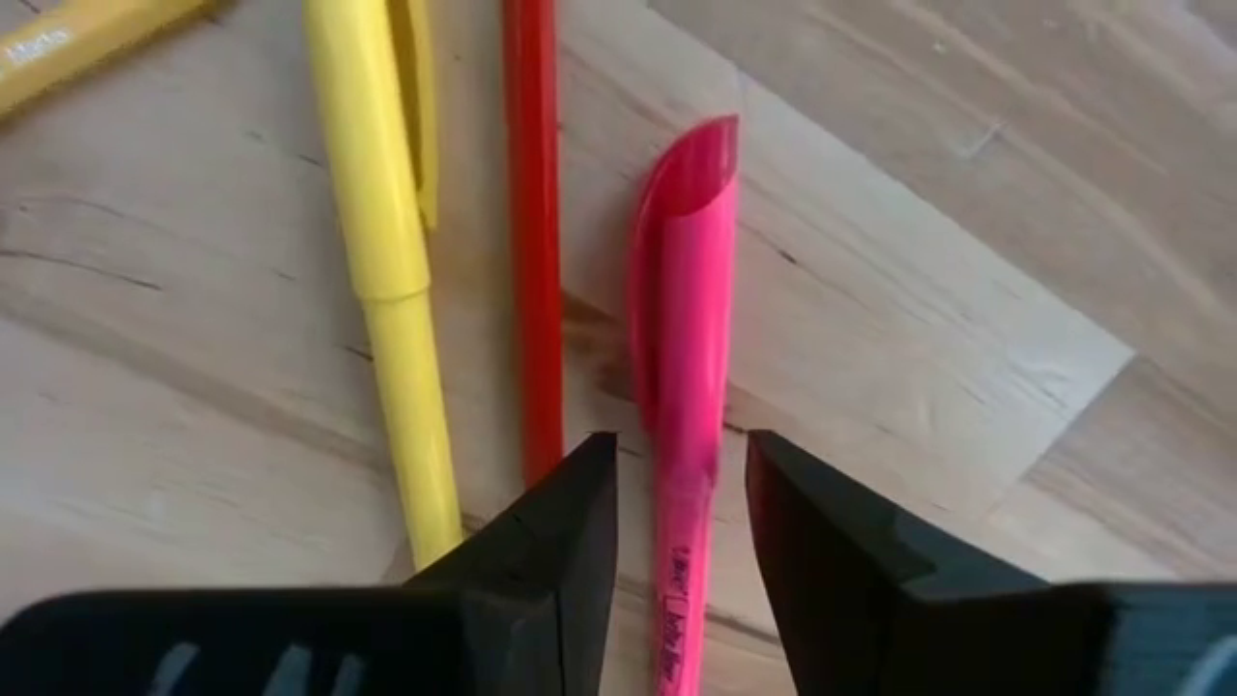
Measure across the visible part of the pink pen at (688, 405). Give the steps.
Real span ~ 1.4 cm
Endpoints: (638, 402), (721, 407)
Apparent span = sqrt((721 - 638)**2 + (407 - 402)**2) = 83 px
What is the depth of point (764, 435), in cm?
10.4
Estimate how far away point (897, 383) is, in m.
0.117
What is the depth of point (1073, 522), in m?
0.133
